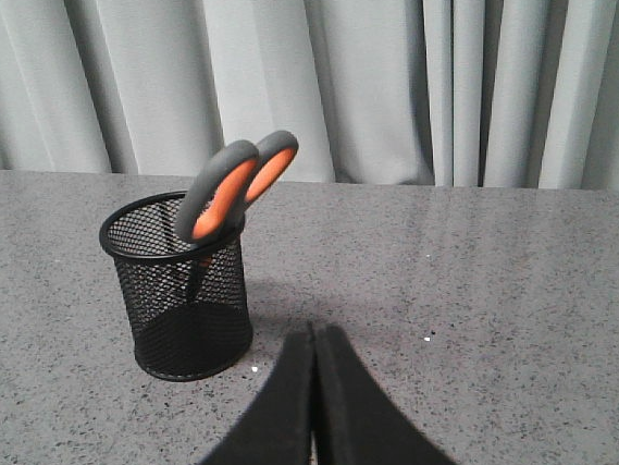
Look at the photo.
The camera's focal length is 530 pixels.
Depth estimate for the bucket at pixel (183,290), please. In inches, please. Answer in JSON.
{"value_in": 12.3}
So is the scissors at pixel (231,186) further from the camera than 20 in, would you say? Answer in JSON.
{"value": false}
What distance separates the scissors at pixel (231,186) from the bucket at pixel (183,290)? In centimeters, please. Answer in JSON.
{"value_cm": 8.3}
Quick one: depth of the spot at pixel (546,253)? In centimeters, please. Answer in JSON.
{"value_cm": 45.0}
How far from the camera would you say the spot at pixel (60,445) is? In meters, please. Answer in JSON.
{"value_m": 0.303}
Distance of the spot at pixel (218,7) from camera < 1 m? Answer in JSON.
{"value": true}
